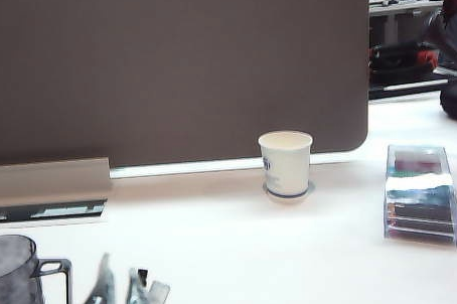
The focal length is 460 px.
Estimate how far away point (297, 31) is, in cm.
70.0
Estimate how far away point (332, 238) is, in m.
0.546
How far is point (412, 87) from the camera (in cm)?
109.9
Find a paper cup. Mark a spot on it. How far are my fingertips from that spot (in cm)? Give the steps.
Where the fingertips would meet: at (119, 283), depth: about 9.6 cm
Paper cup: at (284, 147), depth: about 62.2 cm
Ahead = object depth - fingertip depth = 62.2 - 9.6 = 52.6 cm
Right of the fingertips: about 17.5 cm
Down from the fingertips: about 2.0 cm
Straight-line distance = sqrt(ahead^2 + right^2 + down^2) = sqrt(52.6^2 + 17.5^2 + 2.0^2) = 55.5 cm
